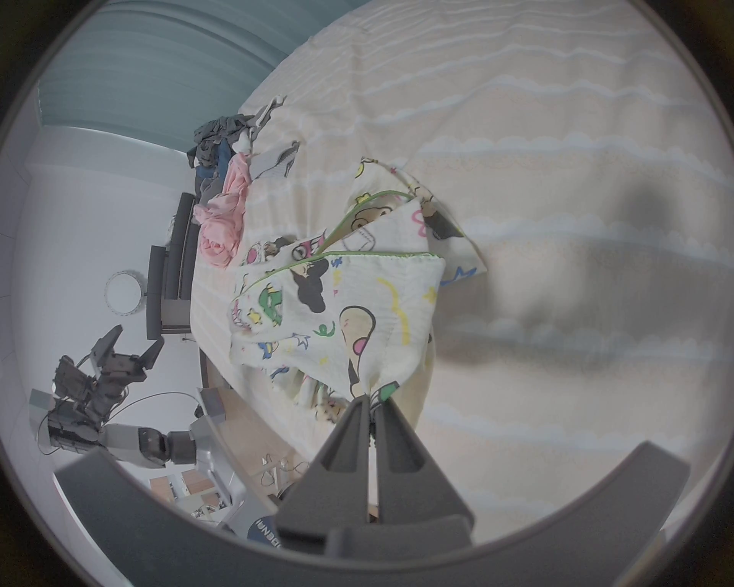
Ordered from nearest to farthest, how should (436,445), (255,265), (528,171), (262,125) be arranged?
1. (528,171)
2. (436,445)
3. (255,265)
4. (262,125)

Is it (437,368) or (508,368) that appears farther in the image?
(437,368)

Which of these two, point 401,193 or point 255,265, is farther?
point 255,265

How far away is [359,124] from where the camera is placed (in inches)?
8.26

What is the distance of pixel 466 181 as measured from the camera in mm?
142

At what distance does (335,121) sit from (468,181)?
23.1 cm

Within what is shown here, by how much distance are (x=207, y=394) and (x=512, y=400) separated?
2.723m

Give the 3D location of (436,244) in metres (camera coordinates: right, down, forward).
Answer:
(0.054, -0.038, 0.148)

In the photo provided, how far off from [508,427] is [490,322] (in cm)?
8.5

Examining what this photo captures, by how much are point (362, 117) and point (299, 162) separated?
0.132 meters

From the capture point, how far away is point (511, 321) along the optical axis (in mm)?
121

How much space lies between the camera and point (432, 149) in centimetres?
15.8

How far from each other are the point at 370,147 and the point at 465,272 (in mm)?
180

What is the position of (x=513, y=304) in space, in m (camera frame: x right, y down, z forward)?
(0.104, 0.007, 0.121)

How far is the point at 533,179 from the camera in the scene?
11.0cm

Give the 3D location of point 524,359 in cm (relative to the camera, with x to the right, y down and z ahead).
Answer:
(11.2, 4.7, 11.4)

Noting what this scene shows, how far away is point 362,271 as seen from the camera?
11.0cm

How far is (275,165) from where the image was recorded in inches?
12.98

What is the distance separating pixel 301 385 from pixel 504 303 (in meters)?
0.204

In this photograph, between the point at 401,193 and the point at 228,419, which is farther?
the point at 228,419

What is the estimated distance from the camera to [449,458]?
5.33 inches

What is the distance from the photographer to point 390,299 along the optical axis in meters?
0.100

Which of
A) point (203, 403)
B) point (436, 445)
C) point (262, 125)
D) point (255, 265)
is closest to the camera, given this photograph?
point (436, 445)
